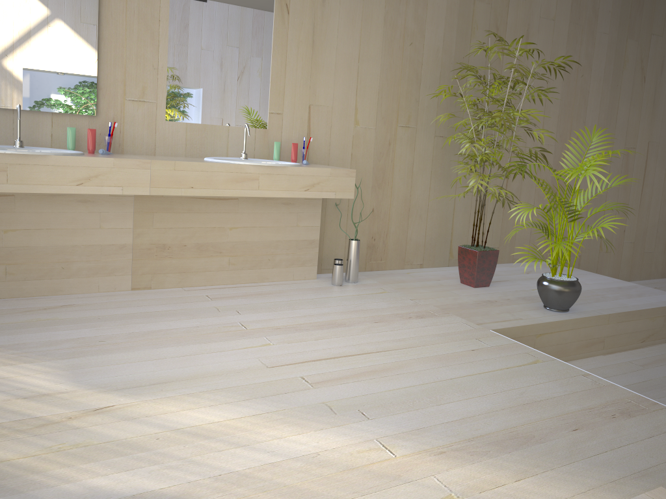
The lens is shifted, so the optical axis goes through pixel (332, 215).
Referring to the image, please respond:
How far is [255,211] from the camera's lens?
11.9 feet

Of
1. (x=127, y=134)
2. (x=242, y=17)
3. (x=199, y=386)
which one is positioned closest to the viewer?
(x=199, y=386)

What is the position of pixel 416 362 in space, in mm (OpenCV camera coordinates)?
(364, 644, 2504)

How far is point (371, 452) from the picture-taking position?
1.74 m

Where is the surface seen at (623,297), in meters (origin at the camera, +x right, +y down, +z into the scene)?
(2.02, 0.58, 4.01)

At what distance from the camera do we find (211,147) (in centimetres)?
355

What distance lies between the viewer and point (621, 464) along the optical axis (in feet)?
5.84

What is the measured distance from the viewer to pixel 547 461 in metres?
1.76

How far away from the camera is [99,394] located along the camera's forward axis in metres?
2.00

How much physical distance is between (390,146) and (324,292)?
4.15 ft

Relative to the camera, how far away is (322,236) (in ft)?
13.2

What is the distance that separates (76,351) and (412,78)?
2.93 metres

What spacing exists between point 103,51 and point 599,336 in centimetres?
336

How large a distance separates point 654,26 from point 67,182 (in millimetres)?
5435

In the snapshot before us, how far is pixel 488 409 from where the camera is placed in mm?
2100

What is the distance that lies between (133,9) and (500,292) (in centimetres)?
289

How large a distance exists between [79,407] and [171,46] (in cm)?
218

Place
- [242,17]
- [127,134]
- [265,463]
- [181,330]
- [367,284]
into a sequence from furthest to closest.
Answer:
1. [367,284]
2. [242,17]
3. [127,134]
4. [181,330]
5. [265,463]

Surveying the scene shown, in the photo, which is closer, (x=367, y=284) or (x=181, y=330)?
(x=181, y=330)

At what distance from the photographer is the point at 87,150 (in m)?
3.21

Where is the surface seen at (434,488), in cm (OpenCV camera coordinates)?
(28, 75, 158)

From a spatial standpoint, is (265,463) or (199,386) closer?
(265,463)
